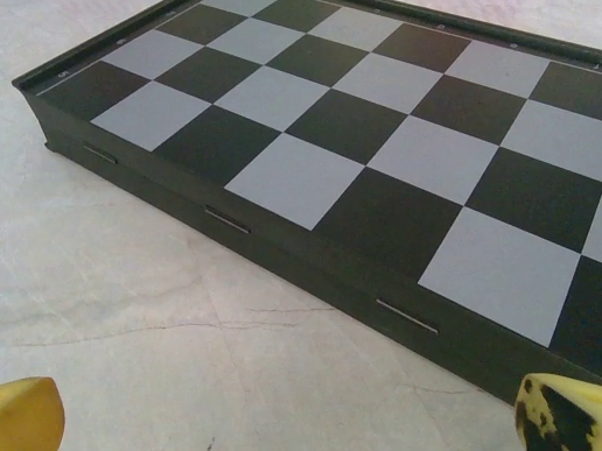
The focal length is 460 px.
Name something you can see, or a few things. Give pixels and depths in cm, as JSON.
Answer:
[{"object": "chequered board", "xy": [380, 145], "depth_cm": 19.1}]

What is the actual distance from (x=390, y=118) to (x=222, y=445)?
0.482ft

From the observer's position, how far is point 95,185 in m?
0.234

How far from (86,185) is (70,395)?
0.113m

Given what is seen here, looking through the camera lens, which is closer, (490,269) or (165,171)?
(490,269)

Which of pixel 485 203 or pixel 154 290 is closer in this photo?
pixel 485 203

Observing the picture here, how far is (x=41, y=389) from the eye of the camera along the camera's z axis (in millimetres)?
85

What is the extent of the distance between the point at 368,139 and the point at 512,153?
0.058 meters

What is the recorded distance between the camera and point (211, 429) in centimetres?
15.5

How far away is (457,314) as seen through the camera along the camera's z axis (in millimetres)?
142

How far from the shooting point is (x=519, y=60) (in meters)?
0.234

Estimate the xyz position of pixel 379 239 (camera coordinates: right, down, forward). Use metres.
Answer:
(0.027, 0.005, 0.159)

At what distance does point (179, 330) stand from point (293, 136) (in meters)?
0.093

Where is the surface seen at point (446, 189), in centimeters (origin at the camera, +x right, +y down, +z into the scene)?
(5.4, -1.4, 17.4)

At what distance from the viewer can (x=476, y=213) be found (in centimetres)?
16.6

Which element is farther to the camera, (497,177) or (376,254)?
(497,177)

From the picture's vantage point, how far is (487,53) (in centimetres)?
23.9

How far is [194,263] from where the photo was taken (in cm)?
20.1
